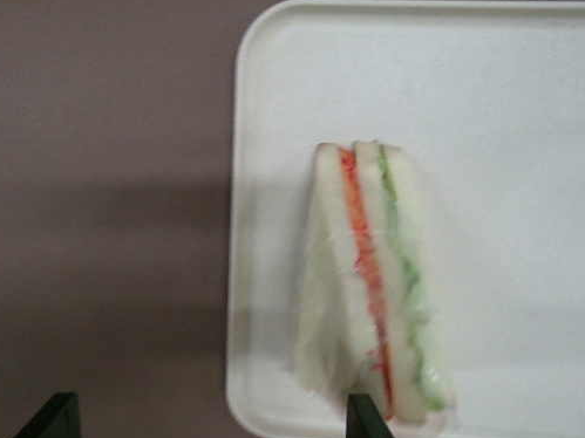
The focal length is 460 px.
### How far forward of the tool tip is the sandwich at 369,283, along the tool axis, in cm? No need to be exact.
6

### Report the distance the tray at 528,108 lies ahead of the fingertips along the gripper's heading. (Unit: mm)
99

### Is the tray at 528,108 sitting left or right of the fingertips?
right

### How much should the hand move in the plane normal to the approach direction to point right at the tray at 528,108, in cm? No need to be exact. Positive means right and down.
[16, -12]

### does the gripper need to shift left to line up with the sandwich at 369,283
No.

